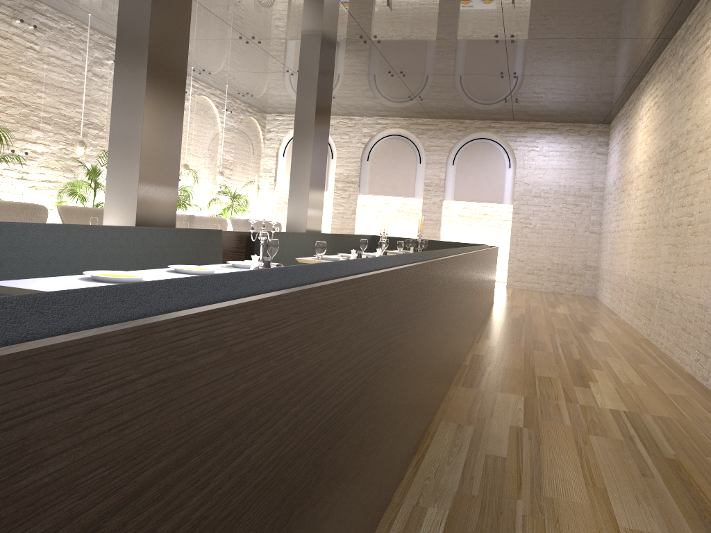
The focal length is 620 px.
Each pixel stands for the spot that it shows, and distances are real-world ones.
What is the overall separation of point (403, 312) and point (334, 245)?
6.36m

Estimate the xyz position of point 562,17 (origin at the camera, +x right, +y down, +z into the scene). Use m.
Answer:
(2.52, -2.71, 7.47)

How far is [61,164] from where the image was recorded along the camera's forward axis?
904 centimetres

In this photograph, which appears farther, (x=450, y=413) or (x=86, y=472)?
(x=450, y=413)

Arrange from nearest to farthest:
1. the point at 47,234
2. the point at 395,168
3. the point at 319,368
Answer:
the point at 319,368 → the point at 47,234 → the point at 395,168

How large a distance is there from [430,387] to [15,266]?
7.72 feet

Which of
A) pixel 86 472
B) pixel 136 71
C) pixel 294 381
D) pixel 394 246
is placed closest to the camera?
pixel 86 472

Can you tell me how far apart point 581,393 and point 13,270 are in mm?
3927

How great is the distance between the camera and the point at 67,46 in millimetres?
8941

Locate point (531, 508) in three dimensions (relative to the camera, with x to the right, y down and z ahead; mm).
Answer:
(742, 1129, 2593)

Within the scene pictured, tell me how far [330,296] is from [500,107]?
12182mm

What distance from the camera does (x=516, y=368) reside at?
5.37 m

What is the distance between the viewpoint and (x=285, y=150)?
1593 centimetres

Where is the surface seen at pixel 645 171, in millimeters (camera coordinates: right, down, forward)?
(4234, -1008, 8985)

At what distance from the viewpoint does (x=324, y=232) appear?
17086mm

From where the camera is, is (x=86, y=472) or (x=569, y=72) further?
(x=569, y=72)

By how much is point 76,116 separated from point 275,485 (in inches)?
365

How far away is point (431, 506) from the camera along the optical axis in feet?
8.32

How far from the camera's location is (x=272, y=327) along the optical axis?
117cm

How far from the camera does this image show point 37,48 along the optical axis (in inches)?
331

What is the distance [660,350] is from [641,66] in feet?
14.7

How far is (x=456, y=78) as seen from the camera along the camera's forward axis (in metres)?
10.8
